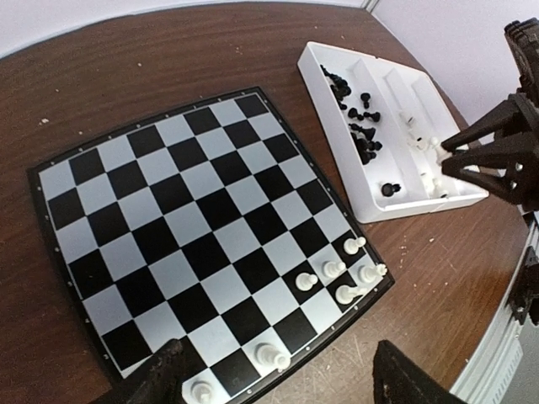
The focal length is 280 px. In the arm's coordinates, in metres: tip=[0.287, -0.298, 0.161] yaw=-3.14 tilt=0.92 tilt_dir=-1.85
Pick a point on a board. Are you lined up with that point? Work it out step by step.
Board: pixel (184, 220)
Where the gripper would land if lowered vertically: (222, 343)
Gap right in the picture ≈ -0.040 m
Gap up in the picture ≈ 0.100 m
Picture right, in the arm's axes = (cos(yaw), sin(yaw)) = (cos(-3.14), sin(-3.14)) = (-1.000, -0.002)
Picture up, in the arm's axes = (-sin(yaw), cos(yaw)) = (0.002, -1.000)
Move = gap right × picture right + gap up × picture up = -0.040 × (-1.000, -0.002) + 0.100 × (0.002, -1.000) = (0.040, -0.100) m
Target = tip + move = (0.287, -0.298) + (0.040, -0.100) = (0.327, -0.398) m
Distance to move = √(0.040² + (-0.100)²) = 0.108 m
Lined up (within 0.02 m)? 0.108 ≥ 0.02, so no
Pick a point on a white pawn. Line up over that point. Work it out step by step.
White pawn: pixel (306, 281)
Where the gripper would land if lowered vertically: (222, 343)
Gap right in the picture ≈ 0.068 m
Gap up in the picture ≈ 0.055 m
Picture right, in the arm's axes = (cos(yaw), sin(yaw)) = (cos(-3.14), sin(-3.14)) = (-1.000, -0.002)
Picture up, in the arm's axes = (-sin(yaw), cos(yaw)) = (0.002, -1.000)
Move = gap right × picture right + gap up × picture up = 0.068 × (-1.000, -0.002) + 0.055 × (0.002, -1.000) = (-0.068, -0.055) m
Target = tip + move = (0.287, -0.298) + (-0.068, -0.055) = (0.219, -0.353) m
Distance to move = √((-0.068)² + (-0.055)²) = 0.087 m
Already lined up (within 0.02 m)? 0.087 ≥ 0.02, so no
